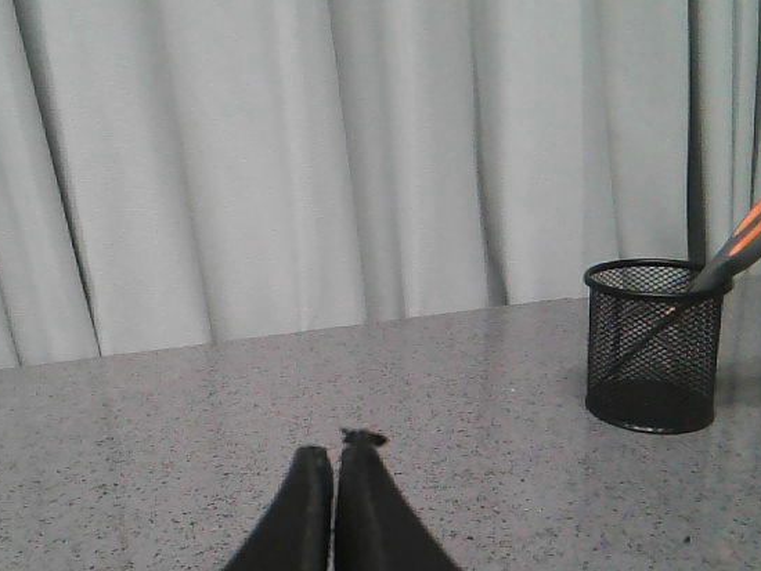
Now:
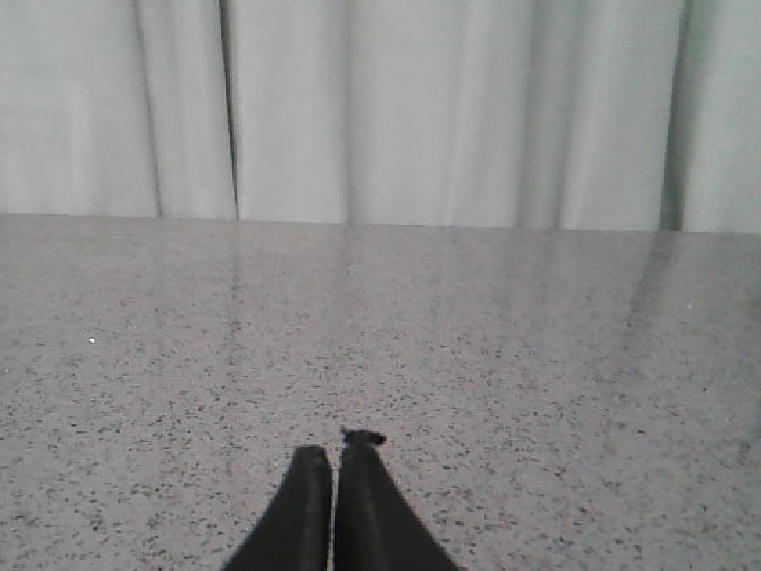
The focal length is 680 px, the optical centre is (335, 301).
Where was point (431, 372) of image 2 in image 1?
hidden
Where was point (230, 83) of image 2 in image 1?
[75, 230]
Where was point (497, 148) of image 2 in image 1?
[337, 255]
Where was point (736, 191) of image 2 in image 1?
[547, 263]
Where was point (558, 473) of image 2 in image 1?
out of view
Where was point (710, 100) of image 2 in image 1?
[510, 190]
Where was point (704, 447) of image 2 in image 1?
[522, 538]
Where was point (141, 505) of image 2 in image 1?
out of view
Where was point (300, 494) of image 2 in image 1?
on the gripper
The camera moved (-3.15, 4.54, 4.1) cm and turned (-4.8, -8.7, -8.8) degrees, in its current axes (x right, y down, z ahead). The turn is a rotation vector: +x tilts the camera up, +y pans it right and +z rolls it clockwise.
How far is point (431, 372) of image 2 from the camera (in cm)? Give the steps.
In image 1: hidden, so can't triangulate
Depth by eye ≈ 36.6 cm
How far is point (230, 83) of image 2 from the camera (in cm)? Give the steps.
In image 1: (75, 230)
Lens distortion: small
Corrected for the turn = (75, 230) rotated by (4.8, 8.7, 8.8) degrees = (202, 146)
Shift in y = 146 - 83 = 63 px
Pixels from centre = 146 - 301 = -155 px
Depth = (focal length * move down - pixels from centre * move ahead) / shift = (680 * 4.54 - (-155) * 4.1) / 63 = (3087.2 - (-635.5)) / 63 = 3722.7 / 63 = 59.1 cm
